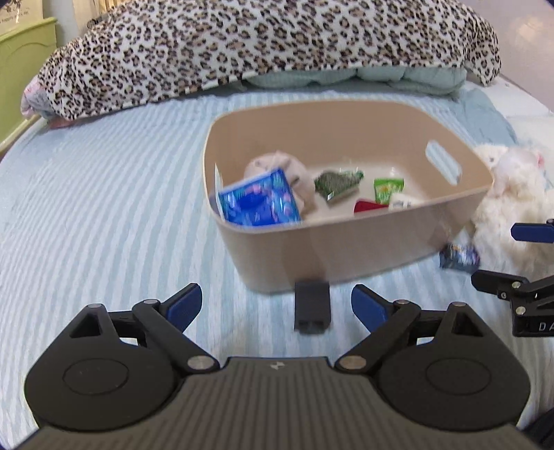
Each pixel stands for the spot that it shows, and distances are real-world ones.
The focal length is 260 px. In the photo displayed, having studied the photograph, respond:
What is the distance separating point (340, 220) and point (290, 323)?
0.399 ft

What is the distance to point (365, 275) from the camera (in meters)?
0.26

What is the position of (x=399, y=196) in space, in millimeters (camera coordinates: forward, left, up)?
(292, -148, 35)

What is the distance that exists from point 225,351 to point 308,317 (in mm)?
84

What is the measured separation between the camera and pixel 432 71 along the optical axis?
0.53 m

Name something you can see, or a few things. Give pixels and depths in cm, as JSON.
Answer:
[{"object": "small black box", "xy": [312, 306], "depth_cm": 21.8}]

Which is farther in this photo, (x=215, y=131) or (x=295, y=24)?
(x=295, y=24)

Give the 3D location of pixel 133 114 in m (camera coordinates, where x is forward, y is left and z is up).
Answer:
(0.541, 0.369, 0.282)

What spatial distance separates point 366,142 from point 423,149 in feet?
0.29

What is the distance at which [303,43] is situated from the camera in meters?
0.48

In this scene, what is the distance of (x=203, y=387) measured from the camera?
0.05 metres

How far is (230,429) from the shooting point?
0.04m

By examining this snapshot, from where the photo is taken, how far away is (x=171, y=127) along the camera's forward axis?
0.48m

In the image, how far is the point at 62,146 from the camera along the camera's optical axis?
48.4cm

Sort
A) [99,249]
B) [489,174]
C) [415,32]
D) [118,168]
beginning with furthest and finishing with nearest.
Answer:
[415,32] → [118,168] → [99,249] → [489,174]

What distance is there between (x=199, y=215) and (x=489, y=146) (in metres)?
0.45

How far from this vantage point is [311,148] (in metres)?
0.35

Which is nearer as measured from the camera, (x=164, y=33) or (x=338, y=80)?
(x=164, y=33)
